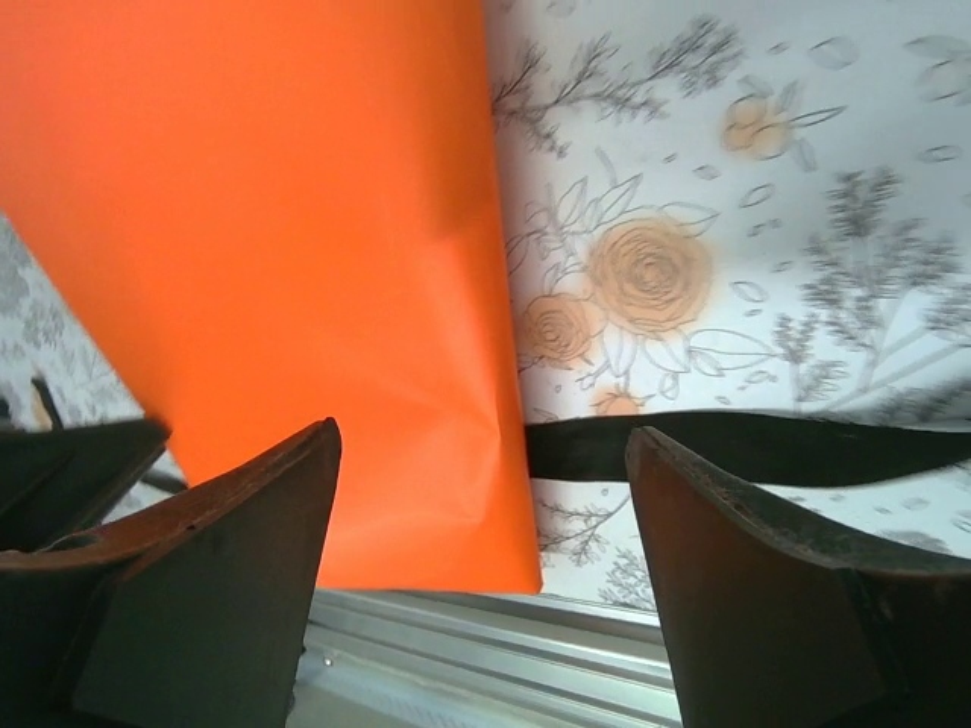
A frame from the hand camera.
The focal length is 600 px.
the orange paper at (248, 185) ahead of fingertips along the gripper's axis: 4 inches
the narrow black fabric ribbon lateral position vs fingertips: right 4 inches
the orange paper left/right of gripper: left
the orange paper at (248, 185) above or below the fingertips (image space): above
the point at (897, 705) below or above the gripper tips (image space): below
